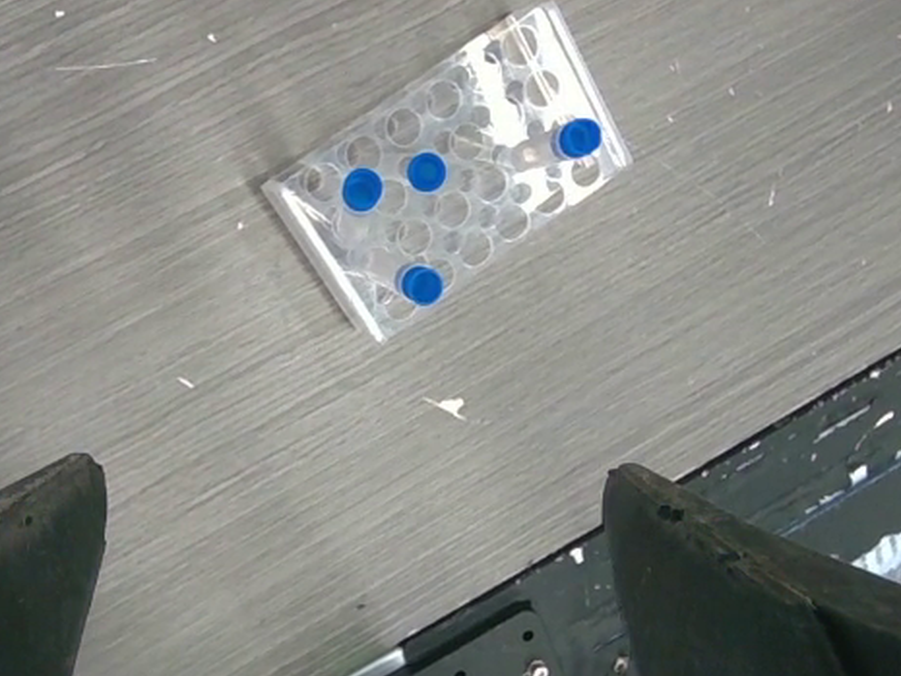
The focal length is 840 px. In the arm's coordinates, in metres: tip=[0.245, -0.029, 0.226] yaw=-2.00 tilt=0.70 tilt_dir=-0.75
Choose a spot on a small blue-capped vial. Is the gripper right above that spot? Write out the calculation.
Small blue-capped vial: at (425, 173)
Spot straight below the gripper: (228, 309)
Offset right in the picture ≈ 0.058 m
Offset up in the picture ≈ 0.054 m
Picture right, in the arm's axes = (cos(yaw), sin(yaw)) = (cos(-2.00), sin(-2.00)) = (-0.416, -0.909)
Picture up, in the arm's axes = (-sin(yaw), cos(yaw)) = (0.909, -0.416)
Move = offset right × picture right + offset up × picture up = 0.058 × (-0.416, -0.909) + 0.054 × (0.909, -0.416) = (0.025, -0.075) m
Goal = tip + move = (0.245, -0.029) + (0.025, -0.075) = (0.270, -0.104) m
Length of the move = √(0.025² + (-0.075)²) = 0.079 m
Lined up (within 0.02 m)? 0.079 ≥ 0.02, so no
